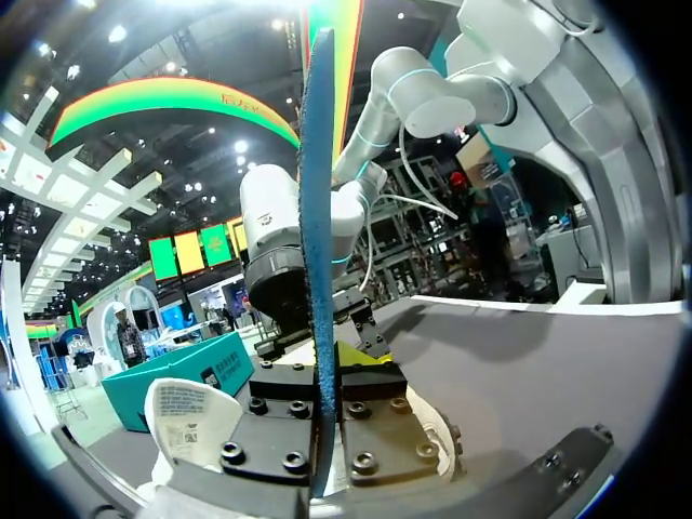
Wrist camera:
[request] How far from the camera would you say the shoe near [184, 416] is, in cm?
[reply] ~8.9 cm
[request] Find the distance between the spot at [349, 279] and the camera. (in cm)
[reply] ~230.2 cm
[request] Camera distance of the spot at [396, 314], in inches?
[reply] ~29.4 in
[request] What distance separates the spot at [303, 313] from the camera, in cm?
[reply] ~22.6 cm
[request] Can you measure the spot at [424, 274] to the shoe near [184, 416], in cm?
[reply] ~259.2 cm
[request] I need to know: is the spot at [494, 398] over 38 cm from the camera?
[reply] no
